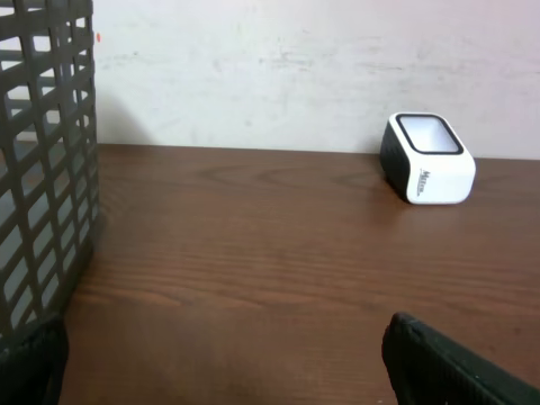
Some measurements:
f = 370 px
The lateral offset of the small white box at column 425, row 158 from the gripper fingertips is twenty-five centimetres to the right.
